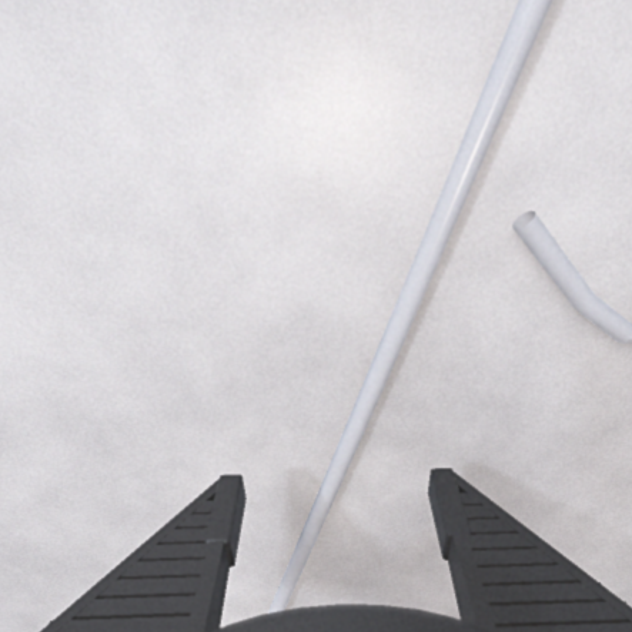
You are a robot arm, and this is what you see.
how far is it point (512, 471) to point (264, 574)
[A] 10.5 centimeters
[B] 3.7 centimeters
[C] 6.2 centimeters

[A] 10.5 centimeters

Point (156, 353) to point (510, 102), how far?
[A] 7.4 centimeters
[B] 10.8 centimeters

[B] 10.8 centimeters

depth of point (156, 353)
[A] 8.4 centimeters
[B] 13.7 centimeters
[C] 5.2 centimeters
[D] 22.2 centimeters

[B] 13.7 centimeters

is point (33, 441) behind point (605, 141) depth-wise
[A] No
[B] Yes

[B] Yes

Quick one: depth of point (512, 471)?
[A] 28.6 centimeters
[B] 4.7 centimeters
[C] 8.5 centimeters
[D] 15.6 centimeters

[D] 15.6 centimeters

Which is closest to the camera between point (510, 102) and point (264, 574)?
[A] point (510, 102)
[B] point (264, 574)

[A] point (510, 102)

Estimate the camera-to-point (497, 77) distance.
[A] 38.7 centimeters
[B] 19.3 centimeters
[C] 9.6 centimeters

[C] 9.6 centimeters

